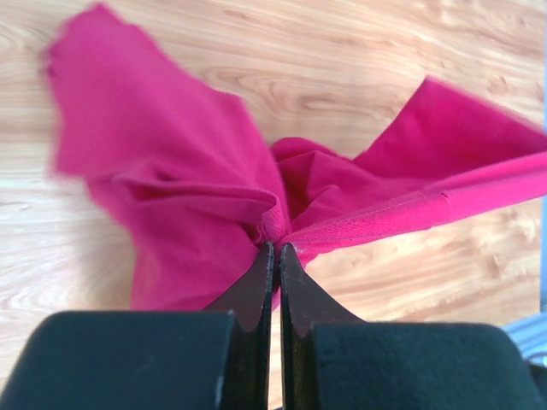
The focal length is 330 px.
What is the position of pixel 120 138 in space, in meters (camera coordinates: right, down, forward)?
(-0.129, -0.056, 0.270)

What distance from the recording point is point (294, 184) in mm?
323

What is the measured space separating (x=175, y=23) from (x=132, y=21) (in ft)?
0.130

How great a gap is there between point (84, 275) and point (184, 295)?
4.78 inches

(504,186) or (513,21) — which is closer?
(504,186)

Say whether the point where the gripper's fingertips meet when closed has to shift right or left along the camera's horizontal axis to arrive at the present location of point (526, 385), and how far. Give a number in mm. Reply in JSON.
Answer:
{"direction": "right", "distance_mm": 23}

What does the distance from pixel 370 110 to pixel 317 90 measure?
3.33 inches

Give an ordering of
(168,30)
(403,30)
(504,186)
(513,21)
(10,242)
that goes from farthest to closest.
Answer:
(513,21)
(403,30)
(168,30)
(10,242)
(504,186)

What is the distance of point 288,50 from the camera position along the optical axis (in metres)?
0.377

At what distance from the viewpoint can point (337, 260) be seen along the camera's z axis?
1.378ft

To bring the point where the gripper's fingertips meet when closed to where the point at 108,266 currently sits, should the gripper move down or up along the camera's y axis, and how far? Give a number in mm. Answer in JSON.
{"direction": "down", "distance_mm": 33}

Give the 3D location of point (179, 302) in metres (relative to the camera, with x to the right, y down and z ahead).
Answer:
(-0.070, 0.067, 0.232)

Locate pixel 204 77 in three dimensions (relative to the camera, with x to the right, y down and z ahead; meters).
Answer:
(-0.075, -0.131, 0.334)

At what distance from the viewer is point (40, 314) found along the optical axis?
27.8 cm

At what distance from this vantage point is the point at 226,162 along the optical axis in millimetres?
270

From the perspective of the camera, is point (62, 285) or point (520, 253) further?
point (520, 253)

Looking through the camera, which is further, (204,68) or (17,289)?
(204,68)

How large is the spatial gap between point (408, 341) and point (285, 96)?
1.219 feet

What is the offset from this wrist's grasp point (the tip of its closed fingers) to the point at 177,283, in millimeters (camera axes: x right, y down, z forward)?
(-71, 33, 87)

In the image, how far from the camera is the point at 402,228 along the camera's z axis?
0.512 ft

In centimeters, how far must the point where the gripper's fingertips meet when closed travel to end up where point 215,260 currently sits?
8.2

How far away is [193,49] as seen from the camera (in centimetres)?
32.8

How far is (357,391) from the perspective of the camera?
0.029 meters

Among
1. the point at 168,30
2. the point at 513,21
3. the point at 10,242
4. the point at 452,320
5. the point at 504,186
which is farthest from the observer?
the point at 513,21

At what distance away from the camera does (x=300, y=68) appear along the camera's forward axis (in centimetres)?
38.4

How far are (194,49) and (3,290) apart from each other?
10.66 inches

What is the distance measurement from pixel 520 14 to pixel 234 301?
2.504 feet
